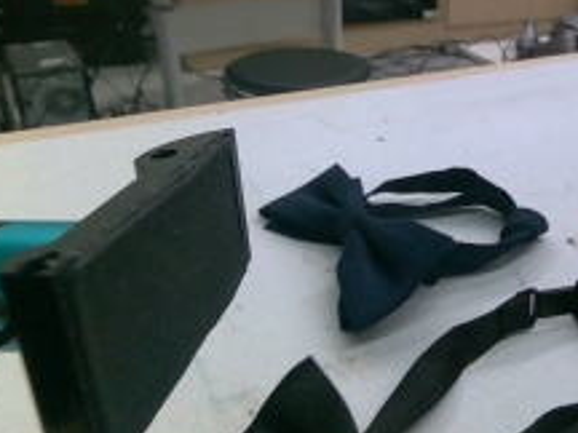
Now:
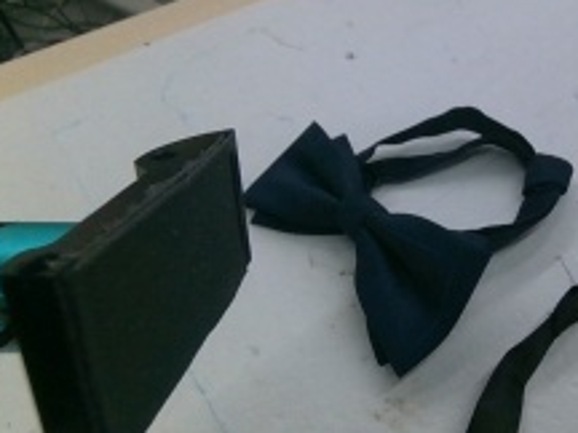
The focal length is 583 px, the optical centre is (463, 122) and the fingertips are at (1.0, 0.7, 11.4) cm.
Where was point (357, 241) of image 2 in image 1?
[346, 241]
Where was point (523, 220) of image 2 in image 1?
[493, 245]
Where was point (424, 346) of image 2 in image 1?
[380, 310]
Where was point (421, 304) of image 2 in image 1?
[387, 283]
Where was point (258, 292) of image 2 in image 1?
[254, 272]
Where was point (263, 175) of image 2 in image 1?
[283, 196]
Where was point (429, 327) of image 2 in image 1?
[388, 297]
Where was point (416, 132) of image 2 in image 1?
[416, 181]
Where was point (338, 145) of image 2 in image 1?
[352, 182]
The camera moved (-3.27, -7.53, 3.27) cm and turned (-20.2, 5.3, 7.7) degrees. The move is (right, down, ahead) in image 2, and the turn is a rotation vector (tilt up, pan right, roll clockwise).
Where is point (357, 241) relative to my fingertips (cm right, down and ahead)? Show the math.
In image 1: (346, 241)
Lens distortion: small
With the camera's turn undone = (346, 241) rotated by (20.2, -5.3, -7.7) degrees = (294, 52)
Parallax in y = 52 - 241 = -189 px
Pixels from centre = 52 - 122 = -70 px
Depth = (focal length × move down - pixels from centre × move ahead) / parallax = (583 × (-7.53) - (-70) × 3.27) / (-189) = (-4389.99 - (-228.9)) / (-189) = -4161.09 / (-189) = 22.0 cm
Right of the camera = (x - centre x) × depth / focal length = (357 - 463) × 22.0 / 583 = -4.0 cm
Down from the camera = (y - centre y) × depth / focal length = (241 - 122) × 22.0 / 583 = 4.5 cm
Offset = (right, down, depth) - fingertips = (-4.0, 4.5, 22.0) - (1.0, 0.7, 11.4) = (-5.0, 3.8, 10.6) cm
Would the fingertips close on that exact spot? no
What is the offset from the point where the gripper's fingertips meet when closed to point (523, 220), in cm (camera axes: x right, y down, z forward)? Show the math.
In image 1: (493, 245)
Lens distortion: small
With the camera's turn undone = (493, 245) rotated by (20.2, -5.3, -7.7) degrees = (441, 36)
Parallax in y = 36 - 220 = -184 px
Pixels from centre = 36 - 122 = -86 px
Depth = (focal length × move down - pixels from centre × move ahead) / parallax = (583 × (-7.53) - (-86) × 3.27) / (-184) = (-4389.99 - (-281.22)) / (-184) = -4108.77 / (-184) = 22.3 cm
Right of the camera = (x - centre x) × depth / focal length = (523 - 463) × 22.3 / 583 = 2.3 cm
Down from the camera = (y - centre y) × depth / focal length = (220 - 122) × 22.3 / 583 = 3.7 cm
Offset = (right, down, depth) - fingertips = (2.3, 3.7, 22.3) - (1.0, 0.7, 11.4) = (1.3, 3.0, 10.9) cm
Would the fingertips close on that exact spot? no
